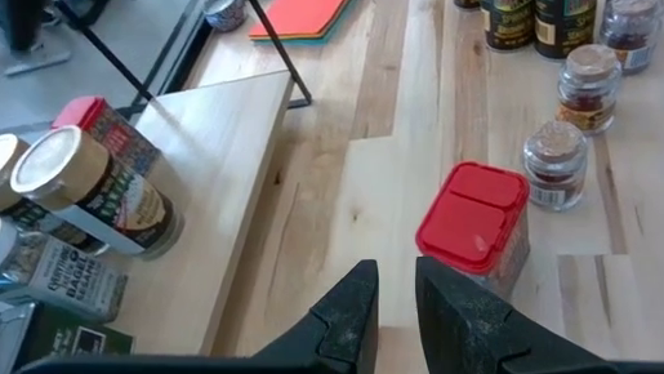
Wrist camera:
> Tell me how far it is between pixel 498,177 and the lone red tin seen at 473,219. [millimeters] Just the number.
31
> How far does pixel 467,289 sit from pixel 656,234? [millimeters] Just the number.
259
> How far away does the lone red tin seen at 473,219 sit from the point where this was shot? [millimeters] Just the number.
228
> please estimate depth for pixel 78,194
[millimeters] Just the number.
290
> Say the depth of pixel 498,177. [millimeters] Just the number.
237
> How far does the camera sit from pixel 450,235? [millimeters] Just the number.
228
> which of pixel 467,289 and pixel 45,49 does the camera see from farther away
pixel 45,49
